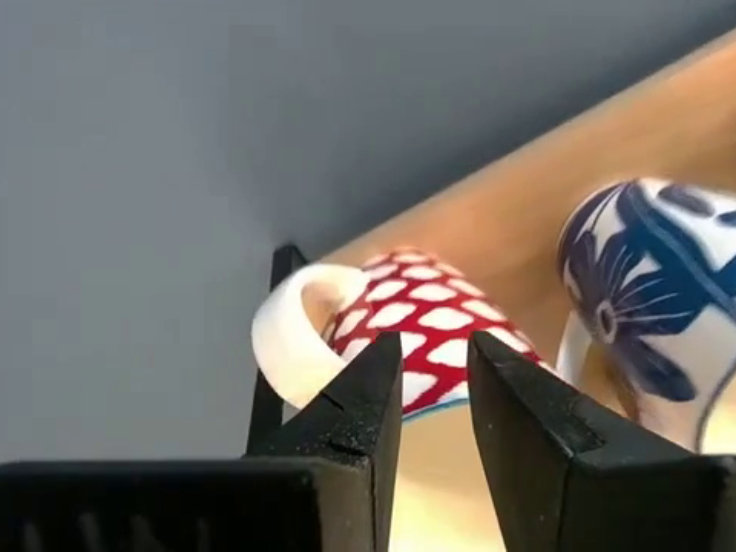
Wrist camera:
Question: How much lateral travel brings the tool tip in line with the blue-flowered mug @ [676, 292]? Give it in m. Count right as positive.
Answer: 0.076

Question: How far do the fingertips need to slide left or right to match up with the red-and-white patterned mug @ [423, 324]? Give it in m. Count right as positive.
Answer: -0.002

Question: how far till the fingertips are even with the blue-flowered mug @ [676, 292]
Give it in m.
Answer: 0.047

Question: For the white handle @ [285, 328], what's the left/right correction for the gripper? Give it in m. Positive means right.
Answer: -0.042

